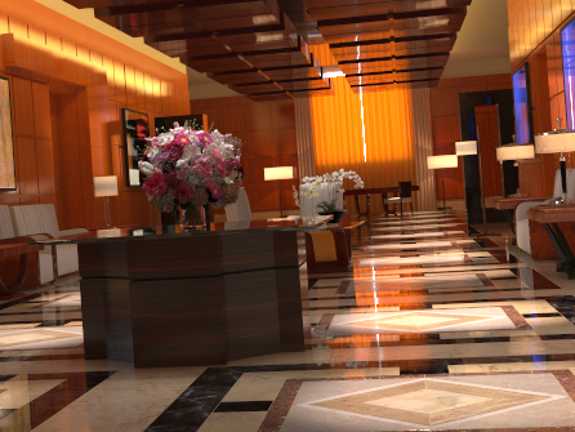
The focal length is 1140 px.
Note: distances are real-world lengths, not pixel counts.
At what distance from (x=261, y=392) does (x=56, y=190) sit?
12.7m

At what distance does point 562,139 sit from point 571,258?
1.05 metres

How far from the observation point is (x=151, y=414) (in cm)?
499

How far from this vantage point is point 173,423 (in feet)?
15.7

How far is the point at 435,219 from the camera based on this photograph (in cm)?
2536

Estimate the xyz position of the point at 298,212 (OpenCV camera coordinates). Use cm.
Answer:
(30, -12, 3406)

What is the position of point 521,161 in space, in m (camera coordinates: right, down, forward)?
(3.91, -0.92, 19.69)

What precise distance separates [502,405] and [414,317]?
10.3 ft

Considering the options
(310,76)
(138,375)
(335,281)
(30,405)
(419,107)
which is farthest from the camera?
(419,107)

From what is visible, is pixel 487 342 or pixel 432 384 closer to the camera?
pixel 432 384

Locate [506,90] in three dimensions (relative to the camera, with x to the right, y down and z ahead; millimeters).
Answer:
(4078, -2358, 21922)

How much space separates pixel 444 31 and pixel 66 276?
311 inches

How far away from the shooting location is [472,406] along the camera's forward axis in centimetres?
482

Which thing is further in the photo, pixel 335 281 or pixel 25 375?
pixel 335 281

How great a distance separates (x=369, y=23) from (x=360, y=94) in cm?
1660

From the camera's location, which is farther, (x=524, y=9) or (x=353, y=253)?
(x=524, y=9)

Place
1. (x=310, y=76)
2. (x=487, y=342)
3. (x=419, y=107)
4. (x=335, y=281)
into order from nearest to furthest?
1. (x=487, y=342)
2. (x=335, y=281)
3. (x=310, y=76)
4. (x=419, y=107)

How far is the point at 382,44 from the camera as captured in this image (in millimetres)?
19903

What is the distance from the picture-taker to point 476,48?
98.8ft

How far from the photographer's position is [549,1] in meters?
14.9

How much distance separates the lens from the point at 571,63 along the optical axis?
13.1 meters

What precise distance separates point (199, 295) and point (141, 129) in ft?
52.2

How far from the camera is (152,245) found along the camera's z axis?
6.31 meters
